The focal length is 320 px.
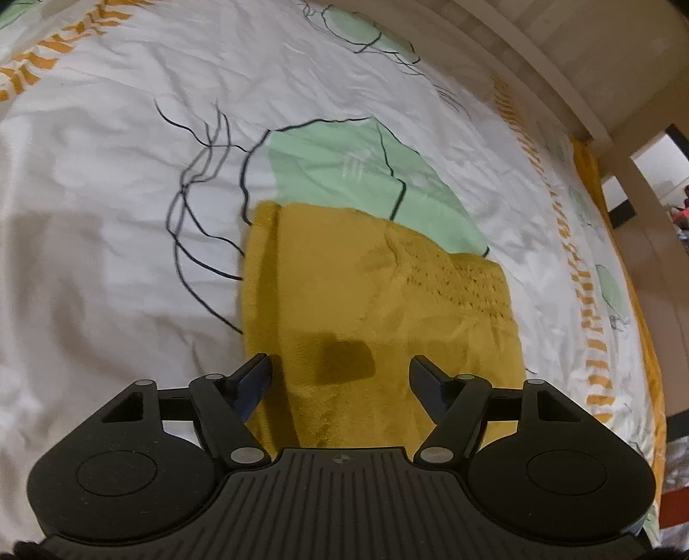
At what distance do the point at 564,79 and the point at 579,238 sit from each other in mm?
653

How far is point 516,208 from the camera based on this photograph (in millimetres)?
394

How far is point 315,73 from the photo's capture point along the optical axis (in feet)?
1.060

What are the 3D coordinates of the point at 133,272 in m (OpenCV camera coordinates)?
(-0.108, -0.008, 0.142)

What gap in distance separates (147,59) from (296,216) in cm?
23.9

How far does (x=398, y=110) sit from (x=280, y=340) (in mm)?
346

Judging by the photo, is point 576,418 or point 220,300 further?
point 220,300

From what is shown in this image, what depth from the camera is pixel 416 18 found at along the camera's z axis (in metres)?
0.602

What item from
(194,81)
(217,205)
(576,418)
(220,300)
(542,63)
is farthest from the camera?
(542,63)

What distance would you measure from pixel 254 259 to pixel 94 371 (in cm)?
10.7

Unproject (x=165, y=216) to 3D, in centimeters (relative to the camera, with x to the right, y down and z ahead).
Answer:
(-10.4, -4.3, 16.6)

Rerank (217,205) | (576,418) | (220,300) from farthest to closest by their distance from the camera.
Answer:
1. (217,205)
2. (220,300)
3. (576,418)

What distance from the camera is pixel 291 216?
19.5 cm

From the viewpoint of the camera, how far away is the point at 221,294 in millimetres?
164

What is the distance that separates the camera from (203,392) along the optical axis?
0.285ft

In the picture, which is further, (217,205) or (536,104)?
(536,104)

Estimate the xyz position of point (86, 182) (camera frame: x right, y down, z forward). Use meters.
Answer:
(-0.158, -0.066, 0.144)

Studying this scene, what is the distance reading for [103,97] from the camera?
6.83 inches

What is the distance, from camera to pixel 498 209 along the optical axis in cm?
35.8

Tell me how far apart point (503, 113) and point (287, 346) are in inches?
30.77

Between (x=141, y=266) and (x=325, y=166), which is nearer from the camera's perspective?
(x=141, y=266)

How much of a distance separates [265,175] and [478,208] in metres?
0.246

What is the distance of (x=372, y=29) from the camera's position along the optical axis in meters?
0.489
